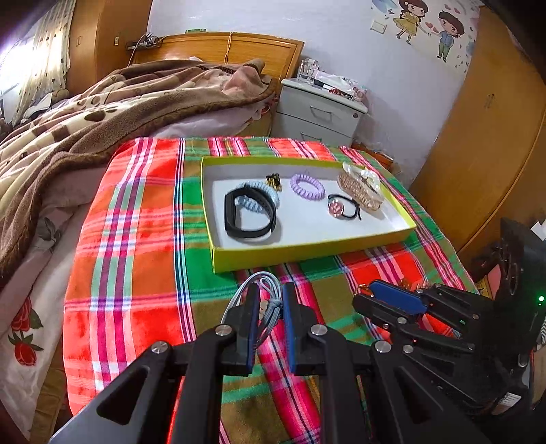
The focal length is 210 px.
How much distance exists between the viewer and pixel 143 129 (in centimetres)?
37.1

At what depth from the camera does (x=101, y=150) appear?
30.4 cm

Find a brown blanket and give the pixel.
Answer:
[102,113]

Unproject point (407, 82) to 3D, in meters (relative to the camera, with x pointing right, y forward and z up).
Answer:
(0.877, 0.846, 0.965)

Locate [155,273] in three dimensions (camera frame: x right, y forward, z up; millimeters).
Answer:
(-100, 162, -34)

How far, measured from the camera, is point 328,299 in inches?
7.28

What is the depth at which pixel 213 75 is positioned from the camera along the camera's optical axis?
79.2cm

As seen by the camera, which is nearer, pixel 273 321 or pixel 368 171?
pixel 273 321

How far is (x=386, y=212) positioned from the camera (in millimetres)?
303

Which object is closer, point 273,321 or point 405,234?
point 273,321

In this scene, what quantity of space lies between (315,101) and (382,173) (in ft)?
1.877

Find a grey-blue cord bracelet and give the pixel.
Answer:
(274, 307)

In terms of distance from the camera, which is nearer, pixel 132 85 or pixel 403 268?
pixel 403 268

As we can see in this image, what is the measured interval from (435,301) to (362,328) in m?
0.074

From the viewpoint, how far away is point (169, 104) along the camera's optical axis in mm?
436

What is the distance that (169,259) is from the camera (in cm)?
17.6

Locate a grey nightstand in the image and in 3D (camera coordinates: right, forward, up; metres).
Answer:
(317,113), at (0.214, 0.807, 0.542)

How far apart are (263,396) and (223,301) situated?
0.084 m

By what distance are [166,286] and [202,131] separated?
48.0cm

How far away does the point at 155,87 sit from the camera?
2.208ft
